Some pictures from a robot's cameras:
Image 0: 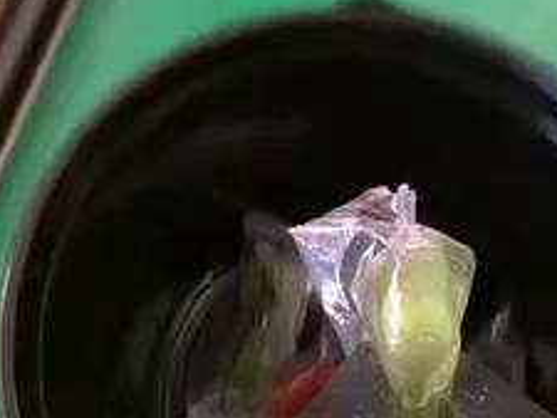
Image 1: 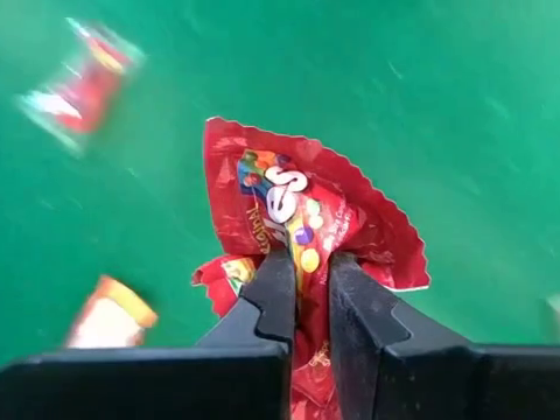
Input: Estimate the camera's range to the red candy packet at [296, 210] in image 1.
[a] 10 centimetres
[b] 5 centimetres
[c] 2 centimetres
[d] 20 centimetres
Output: a
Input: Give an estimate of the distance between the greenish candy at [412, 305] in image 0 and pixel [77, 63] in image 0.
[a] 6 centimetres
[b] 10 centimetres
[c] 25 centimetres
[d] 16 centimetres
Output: c
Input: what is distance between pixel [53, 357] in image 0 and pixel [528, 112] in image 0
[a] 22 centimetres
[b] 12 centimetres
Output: b
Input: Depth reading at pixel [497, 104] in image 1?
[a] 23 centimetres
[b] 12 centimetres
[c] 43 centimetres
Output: a
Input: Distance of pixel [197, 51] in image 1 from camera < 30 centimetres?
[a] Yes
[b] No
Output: a
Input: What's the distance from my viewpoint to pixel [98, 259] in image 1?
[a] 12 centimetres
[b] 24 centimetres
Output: b
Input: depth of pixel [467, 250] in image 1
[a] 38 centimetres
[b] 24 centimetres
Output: b
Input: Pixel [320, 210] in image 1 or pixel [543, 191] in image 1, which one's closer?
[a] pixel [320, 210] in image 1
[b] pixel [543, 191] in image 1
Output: a
